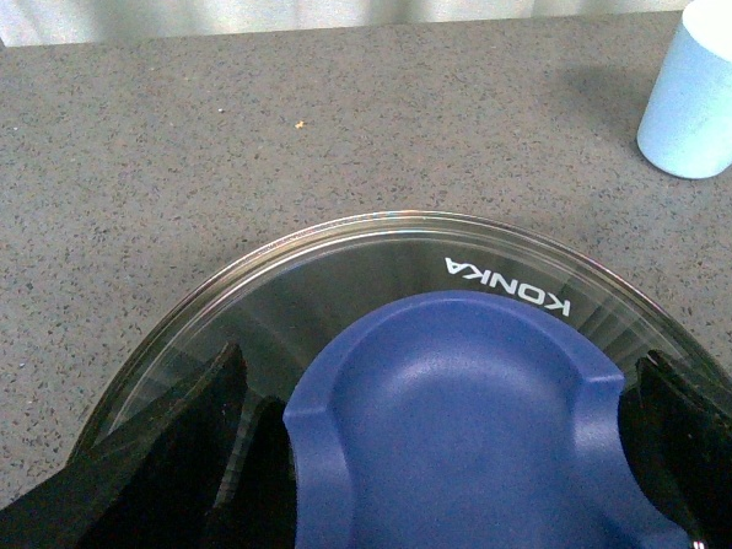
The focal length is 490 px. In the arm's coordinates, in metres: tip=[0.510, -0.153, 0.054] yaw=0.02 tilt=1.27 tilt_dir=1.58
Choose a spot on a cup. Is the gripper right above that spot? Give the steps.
Cup: at (719, 84)
Going straight down, the gripper lands at: (435, 364)
Offset right in the picture ≈ 0.158 m
Offset up in the picture ≈ 0.181 m
Picture right, in the arm's axes = (cos(yaw), sin(yaw)) = (cos(0.02), sin(0.02)) = (1.000, 0.020)
Picture up, in the arm's axes = (-sin(yaw), cos(yaw)) = (-0.020, 1.000)
Move = offset right · picture right + offset up · picture up = 0.158 · (1.000, 0.020) + 0.181 · (-0.020, 1.000) = (0.154, 0.184) m
New position = tip + move = (0.510, -0.153) + (0.154, 0.184) = (0.664, 0.031) m
Length of the move = √(0.154² + 0.184²) = 0.240 m
Lined up (within 0.02 m)? 0.240 ≥ 0.02, so no
